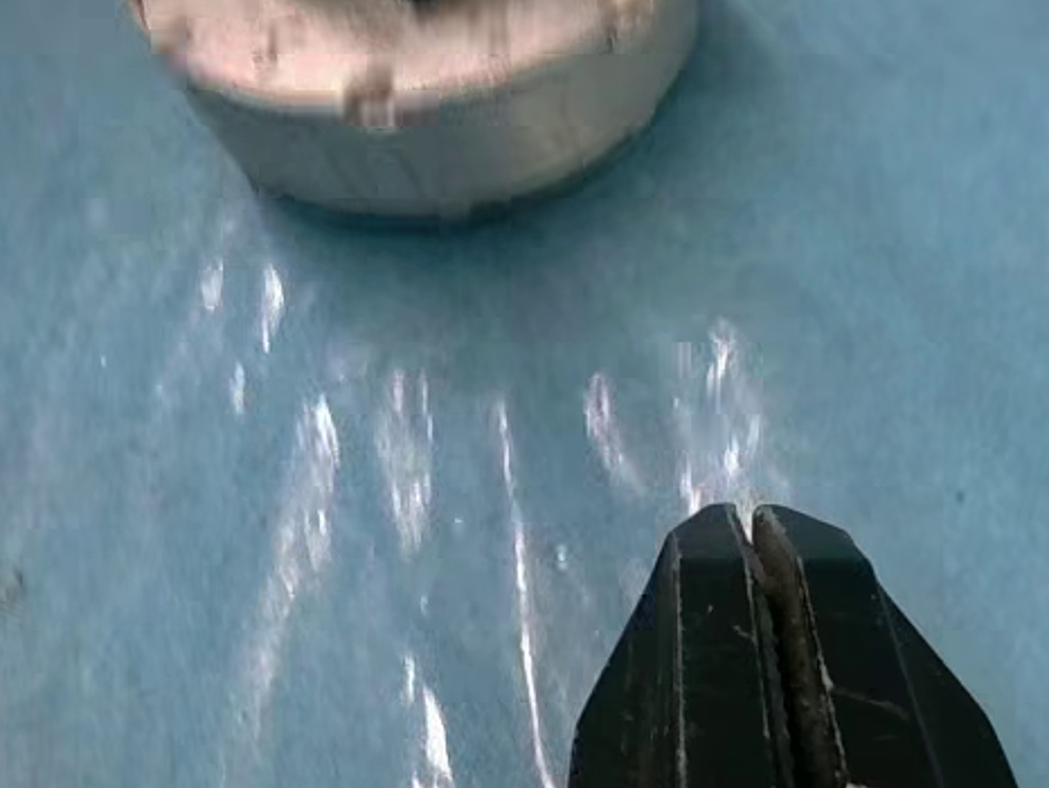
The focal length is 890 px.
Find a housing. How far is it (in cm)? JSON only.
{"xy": [422, 68], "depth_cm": 12.7}
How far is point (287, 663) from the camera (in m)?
0.122
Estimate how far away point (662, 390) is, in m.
0.136
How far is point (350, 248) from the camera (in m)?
0.152
